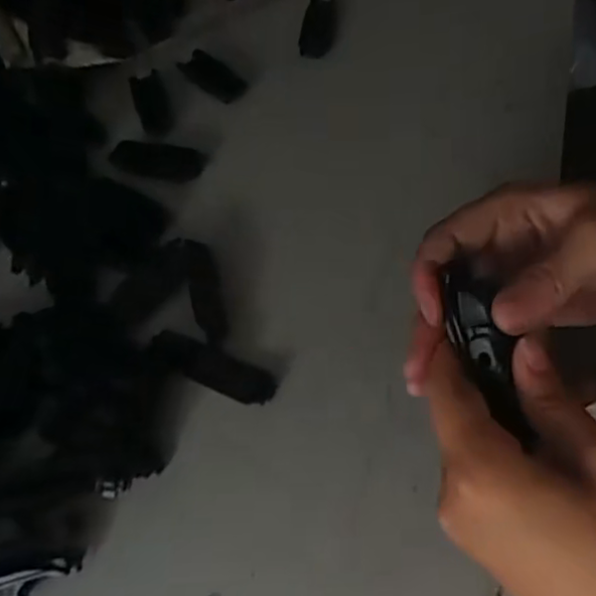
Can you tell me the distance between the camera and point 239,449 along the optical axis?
34.0 cm

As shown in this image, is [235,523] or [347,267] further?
[347,267]

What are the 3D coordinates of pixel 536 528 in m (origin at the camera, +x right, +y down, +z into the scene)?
(0.075, 0.071, 0.197)

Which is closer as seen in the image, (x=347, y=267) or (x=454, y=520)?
(x=454, y=520)

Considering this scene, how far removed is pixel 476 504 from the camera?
0.682ft

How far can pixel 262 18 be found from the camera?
1.692ft

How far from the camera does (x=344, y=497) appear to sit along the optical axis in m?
0.314

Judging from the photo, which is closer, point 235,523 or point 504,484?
point 504,484

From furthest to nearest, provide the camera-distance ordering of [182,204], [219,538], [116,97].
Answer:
1. [116,97]
2. [182,204]
3. [219,538]

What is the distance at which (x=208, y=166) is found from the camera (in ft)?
1.455

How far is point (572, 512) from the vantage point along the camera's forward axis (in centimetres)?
19.4

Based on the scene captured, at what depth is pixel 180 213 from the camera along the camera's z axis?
42.2 centimetres

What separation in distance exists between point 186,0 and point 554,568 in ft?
1.642

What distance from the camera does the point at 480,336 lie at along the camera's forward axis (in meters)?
0.237

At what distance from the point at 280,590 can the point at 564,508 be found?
0.513 feet

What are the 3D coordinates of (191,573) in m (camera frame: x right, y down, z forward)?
(-0.046, 0.125, 0.320)

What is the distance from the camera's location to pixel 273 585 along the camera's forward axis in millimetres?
308

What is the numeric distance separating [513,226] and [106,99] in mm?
345

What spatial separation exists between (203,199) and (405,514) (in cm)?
23.4

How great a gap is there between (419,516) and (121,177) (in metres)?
0.289

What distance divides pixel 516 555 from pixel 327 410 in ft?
0.472

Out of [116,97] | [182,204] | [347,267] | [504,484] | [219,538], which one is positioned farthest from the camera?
[116,97]

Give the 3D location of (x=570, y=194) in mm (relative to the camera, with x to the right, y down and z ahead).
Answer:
(112, -43, 247)
